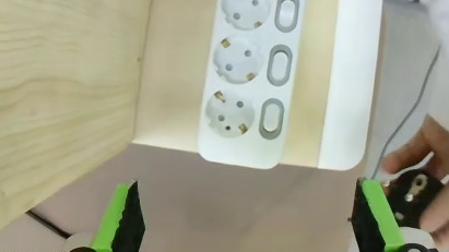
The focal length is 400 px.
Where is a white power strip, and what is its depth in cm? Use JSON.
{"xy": [252, 68], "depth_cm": 30.4}
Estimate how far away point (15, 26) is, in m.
0.146
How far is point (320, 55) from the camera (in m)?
0.341
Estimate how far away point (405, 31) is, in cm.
125.3
